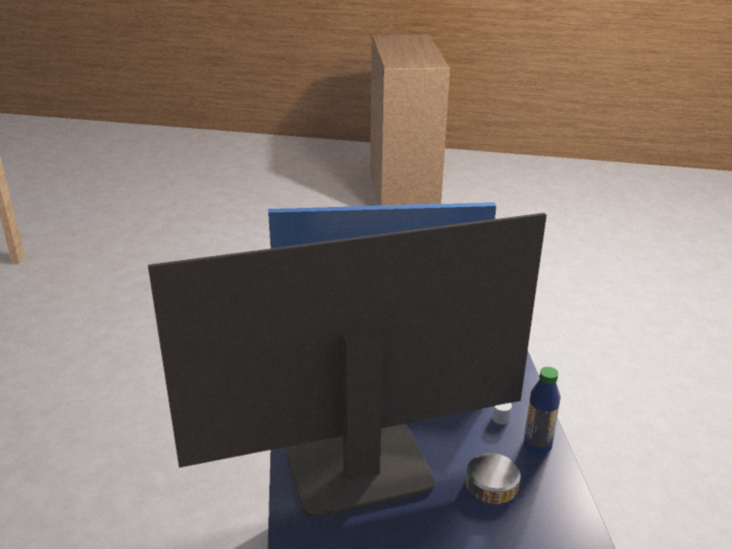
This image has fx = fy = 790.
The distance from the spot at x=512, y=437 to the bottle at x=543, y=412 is eleven centimetres.
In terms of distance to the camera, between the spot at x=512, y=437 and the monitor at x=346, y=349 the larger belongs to the spot at x=512, y=437.
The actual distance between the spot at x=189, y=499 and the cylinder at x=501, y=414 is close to one hundred thirty-six centimetres.
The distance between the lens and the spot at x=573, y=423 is two hundred seventy-two centimetres.
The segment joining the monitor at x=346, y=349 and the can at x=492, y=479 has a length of thirty-three centimetres.
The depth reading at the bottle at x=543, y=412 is one hundred twenty-nine centimetres.
